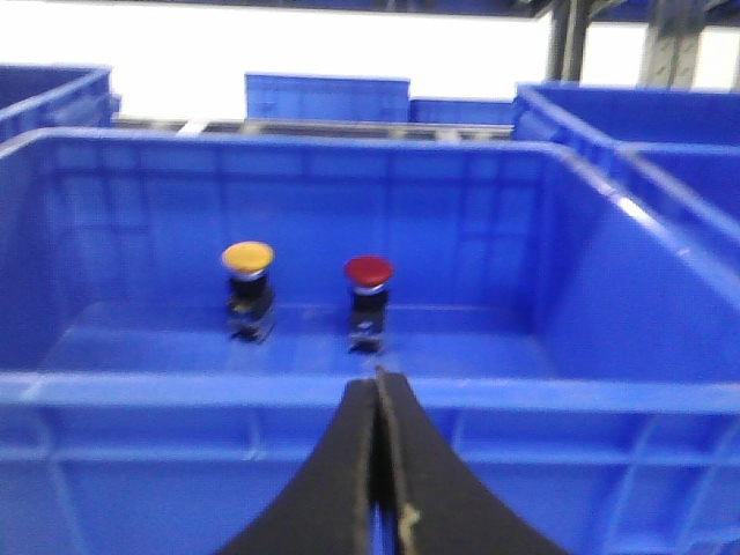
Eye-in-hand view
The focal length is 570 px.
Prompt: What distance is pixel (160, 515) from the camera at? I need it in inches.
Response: 8.5

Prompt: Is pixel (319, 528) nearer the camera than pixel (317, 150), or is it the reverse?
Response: pixel (319, 528)

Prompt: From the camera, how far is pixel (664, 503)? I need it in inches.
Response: 8.7

